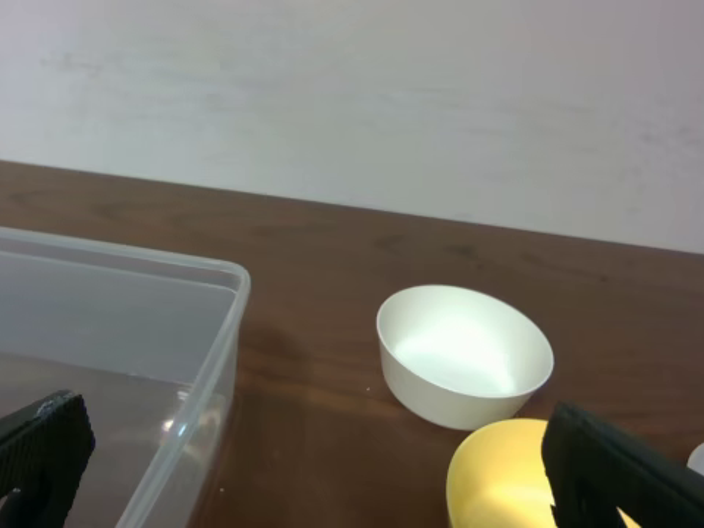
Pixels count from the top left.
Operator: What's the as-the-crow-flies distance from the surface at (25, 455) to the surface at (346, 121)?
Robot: 52.0 centimetres.
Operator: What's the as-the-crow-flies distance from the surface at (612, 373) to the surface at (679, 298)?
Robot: 17.7 centimetres.
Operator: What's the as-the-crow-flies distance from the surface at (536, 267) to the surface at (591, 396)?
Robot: 18.8 centimetres.
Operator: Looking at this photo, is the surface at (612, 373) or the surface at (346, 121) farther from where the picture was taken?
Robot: The surface at (346, 121).
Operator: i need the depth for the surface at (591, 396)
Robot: 36.8 centimetres.
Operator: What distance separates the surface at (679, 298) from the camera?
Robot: 51.0 centimetres.
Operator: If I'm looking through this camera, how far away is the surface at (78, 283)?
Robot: 28.6 centimetres.
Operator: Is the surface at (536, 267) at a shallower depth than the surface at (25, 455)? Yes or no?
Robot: No.
